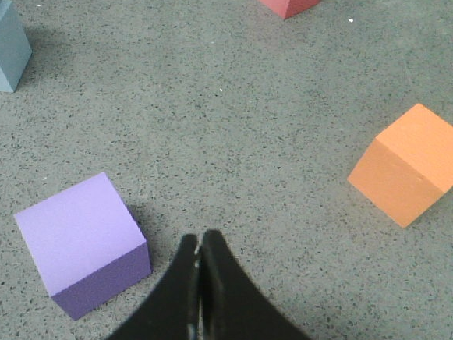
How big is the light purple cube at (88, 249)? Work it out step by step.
Real size ~ 8.1 cm
Endpoints: (60, 192), (112, 297)
Size in pixels = sqrt((112 - 60)**2 + (297 - 192)**2) = 117 px
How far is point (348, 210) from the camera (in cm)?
32.2
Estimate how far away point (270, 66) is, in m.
0.42
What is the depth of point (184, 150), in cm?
34.7
